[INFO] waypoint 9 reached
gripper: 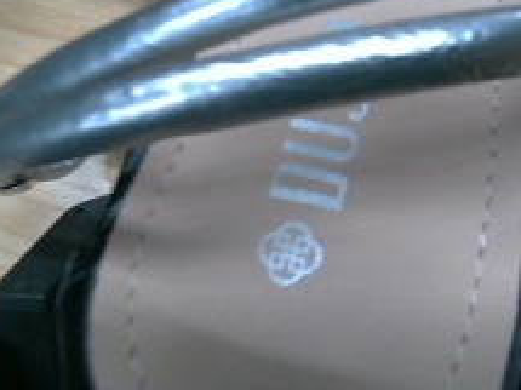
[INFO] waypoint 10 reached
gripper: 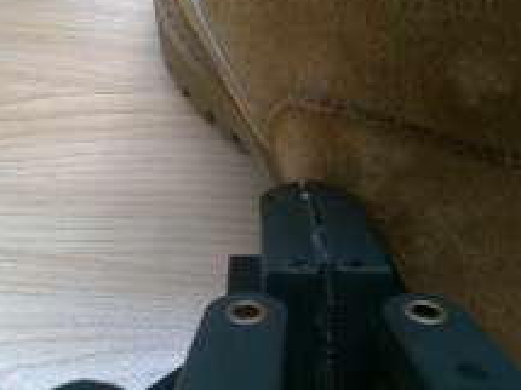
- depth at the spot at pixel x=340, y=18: 10.0 cm.
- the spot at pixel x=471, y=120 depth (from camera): 9.4 cm.
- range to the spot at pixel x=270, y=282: 7.8 cm.
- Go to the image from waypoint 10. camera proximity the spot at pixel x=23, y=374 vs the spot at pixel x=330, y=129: The spot at pixel x=330, y=129.
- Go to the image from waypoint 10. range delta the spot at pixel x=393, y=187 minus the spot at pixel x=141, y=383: -5.9 cm.
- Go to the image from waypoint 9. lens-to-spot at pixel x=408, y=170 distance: 5.7 cm.
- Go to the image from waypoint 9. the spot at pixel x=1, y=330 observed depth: 6.0 cm.
